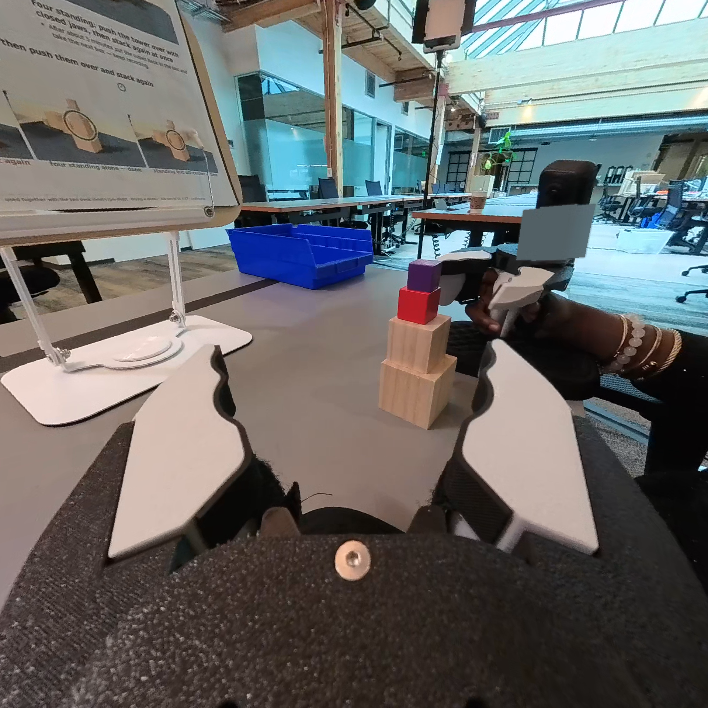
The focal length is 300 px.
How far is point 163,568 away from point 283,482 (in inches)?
6.63

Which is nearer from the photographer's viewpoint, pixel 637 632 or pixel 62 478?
pixel 637 632

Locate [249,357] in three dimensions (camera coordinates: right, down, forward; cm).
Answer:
(-12.9, 0.5, 36.8)

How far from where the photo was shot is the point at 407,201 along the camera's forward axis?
14.207 feet

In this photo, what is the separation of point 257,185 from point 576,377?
11.295 feet

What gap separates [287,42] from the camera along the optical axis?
460.9 cm

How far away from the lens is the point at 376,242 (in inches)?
171.33

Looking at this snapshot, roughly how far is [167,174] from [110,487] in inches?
14.59

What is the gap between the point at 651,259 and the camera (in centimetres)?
414.6

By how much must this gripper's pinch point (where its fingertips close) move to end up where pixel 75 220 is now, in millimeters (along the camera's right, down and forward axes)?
(-236, -105, 107)

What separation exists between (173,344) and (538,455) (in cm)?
41.7

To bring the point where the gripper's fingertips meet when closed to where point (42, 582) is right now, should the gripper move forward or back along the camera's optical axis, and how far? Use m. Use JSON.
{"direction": "back", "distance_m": 0.093}

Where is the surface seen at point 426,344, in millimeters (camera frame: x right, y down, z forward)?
(57, -7, 232)

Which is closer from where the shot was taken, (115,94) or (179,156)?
(115,94)

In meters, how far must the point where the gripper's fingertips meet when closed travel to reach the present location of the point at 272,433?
0.150

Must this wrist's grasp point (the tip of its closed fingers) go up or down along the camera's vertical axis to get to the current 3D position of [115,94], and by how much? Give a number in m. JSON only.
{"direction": "up", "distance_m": 0.239}

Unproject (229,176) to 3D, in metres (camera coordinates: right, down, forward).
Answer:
(-0.161, -0.229, 0.384)

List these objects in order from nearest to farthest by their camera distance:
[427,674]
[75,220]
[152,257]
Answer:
[427,674] → [75,220] → [152,257]

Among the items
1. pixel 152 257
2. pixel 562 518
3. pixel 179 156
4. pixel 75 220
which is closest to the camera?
pixel 562 518

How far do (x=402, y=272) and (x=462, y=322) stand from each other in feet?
1.261

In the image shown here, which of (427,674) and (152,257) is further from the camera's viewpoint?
(152,257)

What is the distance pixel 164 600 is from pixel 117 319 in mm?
563

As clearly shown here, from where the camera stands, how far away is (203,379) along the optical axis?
98 millimetres

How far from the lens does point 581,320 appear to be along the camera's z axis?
13.11 inches

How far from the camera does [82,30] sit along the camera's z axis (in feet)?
0.860

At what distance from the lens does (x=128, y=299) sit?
0.566 m

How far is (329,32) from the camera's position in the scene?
3702 mm
